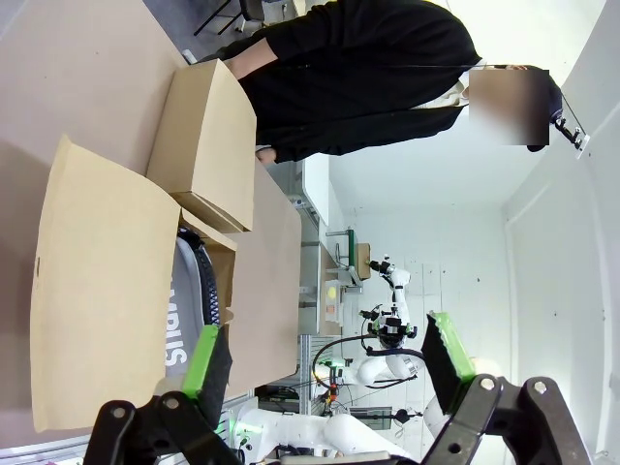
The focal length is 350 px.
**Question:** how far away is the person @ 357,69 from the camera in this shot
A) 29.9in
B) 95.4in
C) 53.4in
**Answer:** A)

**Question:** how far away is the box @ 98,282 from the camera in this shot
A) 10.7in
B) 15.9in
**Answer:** A)

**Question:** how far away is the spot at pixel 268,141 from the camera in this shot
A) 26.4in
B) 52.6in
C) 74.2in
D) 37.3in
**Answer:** D)

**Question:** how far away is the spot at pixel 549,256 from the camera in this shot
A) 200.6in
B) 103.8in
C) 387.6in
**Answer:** B)

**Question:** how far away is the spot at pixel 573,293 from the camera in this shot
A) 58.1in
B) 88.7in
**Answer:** B)

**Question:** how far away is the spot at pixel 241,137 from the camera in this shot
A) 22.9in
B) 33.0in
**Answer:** A)

